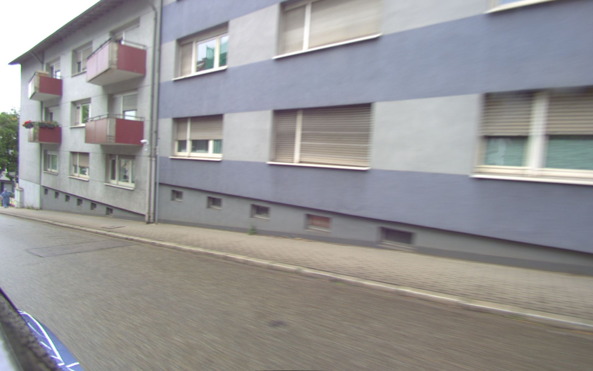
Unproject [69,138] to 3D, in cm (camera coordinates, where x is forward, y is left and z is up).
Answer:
(1785, 1291, 261)

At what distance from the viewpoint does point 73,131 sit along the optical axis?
1741cm

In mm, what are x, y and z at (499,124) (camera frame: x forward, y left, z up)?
(5498, -3713, 1037)

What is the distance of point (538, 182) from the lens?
197 inches

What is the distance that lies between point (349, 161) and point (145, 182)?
29.7 ft

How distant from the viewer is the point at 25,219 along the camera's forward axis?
55.3 feet

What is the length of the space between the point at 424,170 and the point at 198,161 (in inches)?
288

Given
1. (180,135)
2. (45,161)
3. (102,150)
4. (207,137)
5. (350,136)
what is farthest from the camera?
(45,161)

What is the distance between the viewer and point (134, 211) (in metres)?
13.0

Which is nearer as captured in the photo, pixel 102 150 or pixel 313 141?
pixel 313 141

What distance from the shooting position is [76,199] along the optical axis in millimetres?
17394

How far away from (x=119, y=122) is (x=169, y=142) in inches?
94.1

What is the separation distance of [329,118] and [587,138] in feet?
15.3

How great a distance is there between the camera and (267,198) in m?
8.49

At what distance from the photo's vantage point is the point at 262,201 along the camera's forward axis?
8746 millimetres

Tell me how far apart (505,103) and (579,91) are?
962 millimetres

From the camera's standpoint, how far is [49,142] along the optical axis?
60.0 feet

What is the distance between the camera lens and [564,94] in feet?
16.1

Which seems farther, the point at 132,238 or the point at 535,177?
the point at 132,238

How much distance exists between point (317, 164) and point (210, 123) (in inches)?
177

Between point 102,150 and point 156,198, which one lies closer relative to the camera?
point 156,198

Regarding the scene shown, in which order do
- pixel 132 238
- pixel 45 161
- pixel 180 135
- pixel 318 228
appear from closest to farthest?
pixel 318 228 < pixel 132 238 < pixel 180 135 < pixel 45 161

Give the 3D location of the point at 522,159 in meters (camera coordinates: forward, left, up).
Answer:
(5.32, -3.98, 0.42)
